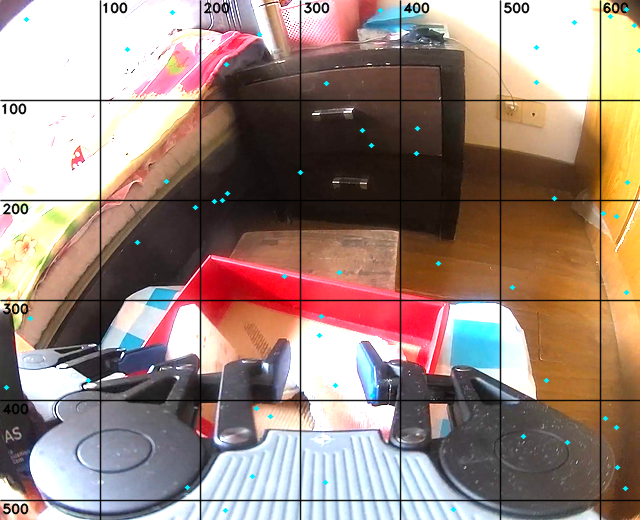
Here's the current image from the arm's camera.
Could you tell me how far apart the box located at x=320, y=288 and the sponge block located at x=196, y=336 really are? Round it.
A straight line from the box located at x=320, y=288 to the sponge block located at x=196, y=336 would be 5 inches long.
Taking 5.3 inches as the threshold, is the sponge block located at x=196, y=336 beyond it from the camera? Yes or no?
yes
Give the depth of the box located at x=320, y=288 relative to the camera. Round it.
The box located at x=320, y=288 appears at a camera distance of 11 inches.
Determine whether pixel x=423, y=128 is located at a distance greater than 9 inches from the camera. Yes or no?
yes
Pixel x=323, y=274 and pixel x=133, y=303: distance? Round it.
The straight-line distance between pixel x=323, y=274 and pixel x=133, y=303 is 12 inches.
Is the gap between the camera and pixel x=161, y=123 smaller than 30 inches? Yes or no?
yes
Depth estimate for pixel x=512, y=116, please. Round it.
Pixel x=512, y=116 lies at roughly 28 inches from the camera.
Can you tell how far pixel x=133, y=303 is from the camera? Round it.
Judging by eye, pixel x=133, y=303 is 16 inches from the camera.
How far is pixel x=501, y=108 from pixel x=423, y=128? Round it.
The distance of pixel x=501, y=108 from pixel x=423, y=128 is about 19 inches.
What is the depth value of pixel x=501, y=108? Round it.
The z-distance from the camera to pixel x=501, y=108 is 27 inches.
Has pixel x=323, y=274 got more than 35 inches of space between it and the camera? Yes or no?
no
